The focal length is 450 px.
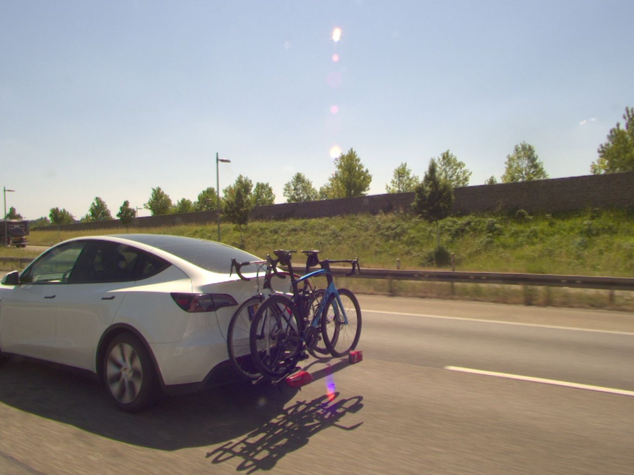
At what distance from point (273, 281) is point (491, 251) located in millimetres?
25495

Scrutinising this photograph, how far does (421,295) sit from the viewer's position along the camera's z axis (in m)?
13.0

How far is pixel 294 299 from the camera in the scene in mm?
3812

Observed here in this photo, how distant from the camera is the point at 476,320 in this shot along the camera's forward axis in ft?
29.9

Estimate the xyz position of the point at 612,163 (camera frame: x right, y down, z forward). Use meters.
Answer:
(17.99, -4.35, 27.05)

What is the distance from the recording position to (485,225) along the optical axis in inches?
1156

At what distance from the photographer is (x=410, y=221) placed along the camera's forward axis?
33791 millimetres

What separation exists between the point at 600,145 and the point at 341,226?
18.9 metres

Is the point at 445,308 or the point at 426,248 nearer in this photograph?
the point at 445,308

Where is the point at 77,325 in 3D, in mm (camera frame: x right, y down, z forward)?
(-2390, 850, 4572)

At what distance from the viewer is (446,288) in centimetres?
1313

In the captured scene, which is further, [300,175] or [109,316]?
[300,175]

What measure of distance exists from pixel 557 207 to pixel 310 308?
28770 mm

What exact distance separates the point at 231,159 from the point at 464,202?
1680 cm

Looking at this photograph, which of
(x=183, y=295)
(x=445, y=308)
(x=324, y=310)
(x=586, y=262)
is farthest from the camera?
(x=586, y=262)

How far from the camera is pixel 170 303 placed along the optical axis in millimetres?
3883

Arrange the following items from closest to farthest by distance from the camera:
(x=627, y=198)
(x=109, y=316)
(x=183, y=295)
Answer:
1. (x=183, y=295)
2. (x=109, y=316)
3. (x=627, y=198)

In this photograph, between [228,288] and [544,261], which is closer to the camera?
[228,288]

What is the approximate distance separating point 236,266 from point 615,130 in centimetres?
3047

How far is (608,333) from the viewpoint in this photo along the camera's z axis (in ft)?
25.5

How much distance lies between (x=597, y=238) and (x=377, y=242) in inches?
554

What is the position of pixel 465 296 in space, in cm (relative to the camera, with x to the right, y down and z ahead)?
(412, 158, 1244)

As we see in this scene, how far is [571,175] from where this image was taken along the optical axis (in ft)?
90.5
